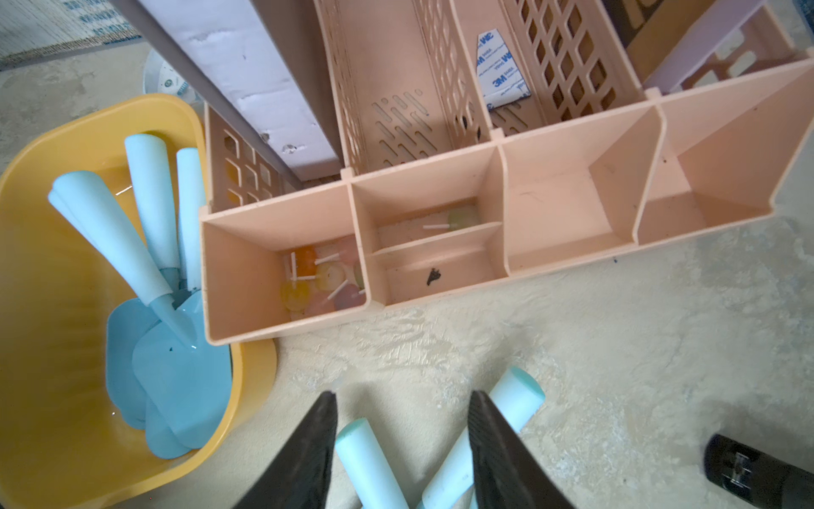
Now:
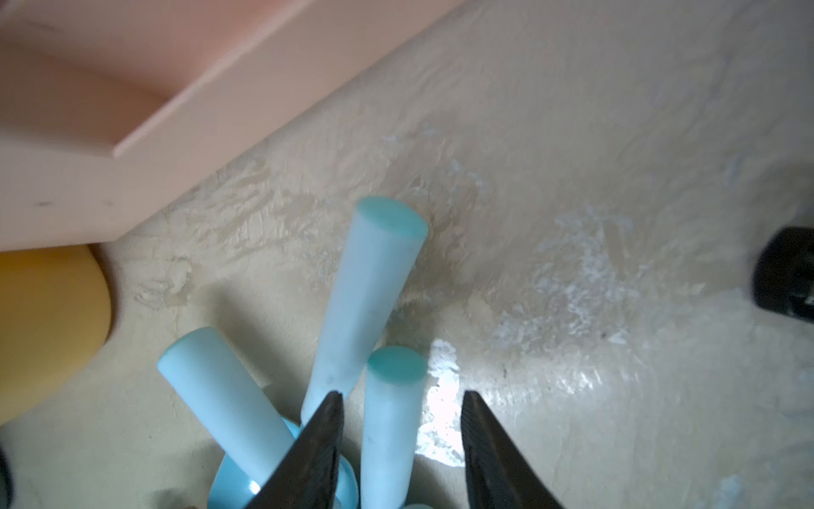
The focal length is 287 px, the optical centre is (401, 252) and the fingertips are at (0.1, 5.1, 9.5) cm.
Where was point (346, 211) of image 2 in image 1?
[471, 359]
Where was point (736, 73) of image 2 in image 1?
[685, 345]
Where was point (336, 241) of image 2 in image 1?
[460, 377]
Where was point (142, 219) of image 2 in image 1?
[327, 327]
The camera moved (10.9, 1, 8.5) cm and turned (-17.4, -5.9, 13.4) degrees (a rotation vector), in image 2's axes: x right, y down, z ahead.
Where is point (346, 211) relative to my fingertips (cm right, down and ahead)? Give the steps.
In image 1: (471, 359)
Lens distortion: small
Corrected for the turn = (471, 359) rotated by (17.4, 5.9, -13.4) degrees = (511, 248)
Shift in x = 511 - 346 = 165 px
Pixels from centre = 511 - 401 = 110 px
Depth = (focal length * move right - pixels from centre * move ahead) / shift = (287 * 10.9 - 110 * 8.5) / 165 = (3128.3 - 935) / 165 = 2193.3 / 165 = 13.3 cm
Right of the camera ≈ -2.6 cm
Down from the camera ≈ -1.7 cm
Offset = (right, down, depth) - fingertips = (-2.6, -1.7, 13.3) - (0.1, 5.1, 9.5) = (-2.7, -6.8, 3.8) cm
Between the fingers? no
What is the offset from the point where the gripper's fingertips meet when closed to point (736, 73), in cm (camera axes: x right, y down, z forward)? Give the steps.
In image 1: (685, 345)
Lens distortion: small, but non-square pixels can throw off triangulation
Estimated depth ≈ 9.9 cm
Right of the camera ≈ 11.6 cm
Down from the camera ≈ -5.8 cm
Offset = (right, down, depth) - fingertips = (11.6, -5.8, 9.9) - (0.1, 5.1, 9.5) = (11.5, -10.9, 0.4) cm
Between the fingers? no
